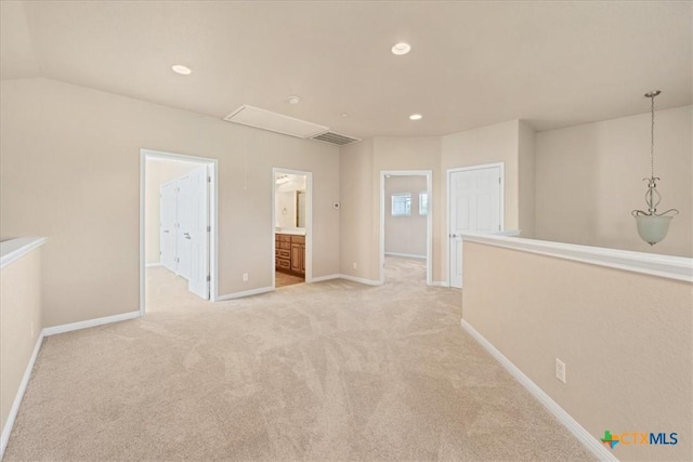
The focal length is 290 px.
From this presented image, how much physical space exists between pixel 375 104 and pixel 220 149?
2.28 metres

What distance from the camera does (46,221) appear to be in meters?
2.98

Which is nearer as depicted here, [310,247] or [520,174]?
[520,174]

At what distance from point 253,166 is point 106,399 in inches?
133

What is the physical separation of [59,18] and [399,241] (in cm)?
814

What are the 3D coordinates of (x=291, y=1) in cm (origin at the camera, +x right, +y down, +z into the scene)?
(-36, -153, 195)

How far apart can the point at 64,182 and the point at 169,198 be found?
3.43 metres

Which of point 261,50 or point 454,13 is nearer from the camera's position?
point 454,13

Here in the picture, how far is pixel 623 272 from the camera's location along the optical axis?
54.0 inches

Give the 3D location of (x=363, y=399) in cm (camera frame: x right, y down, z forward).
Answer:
(11, 111, 194)

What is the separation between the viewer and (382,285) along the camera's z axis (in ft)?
17.2

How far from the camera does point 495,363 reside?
243cm

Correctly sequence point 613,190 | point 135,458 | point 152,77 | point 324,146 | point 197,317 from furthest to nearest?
point 324,146
point 613,190
point 197,317
point 152,77
point 135,458

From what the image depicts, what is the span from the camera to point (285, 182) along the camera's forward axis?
25.7 ft

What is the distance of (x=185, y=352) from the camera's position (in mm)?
2643

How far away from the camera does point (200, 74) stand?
2.92 meters

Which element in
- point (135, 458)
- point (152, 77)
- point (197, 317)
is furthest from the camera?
point (197, 317)

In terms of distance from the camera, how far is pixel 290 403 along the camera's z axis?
1.91m

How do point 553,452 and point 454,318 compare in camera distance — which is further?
point 454,318

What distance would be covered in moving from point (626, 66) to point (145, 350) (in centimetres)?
523

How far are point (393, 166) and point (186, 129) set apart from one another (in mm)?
3283

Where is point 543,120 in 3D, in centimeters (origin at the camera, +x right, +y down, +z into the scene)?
(289, -162, 432)

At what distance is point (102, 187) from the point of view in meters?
3.29
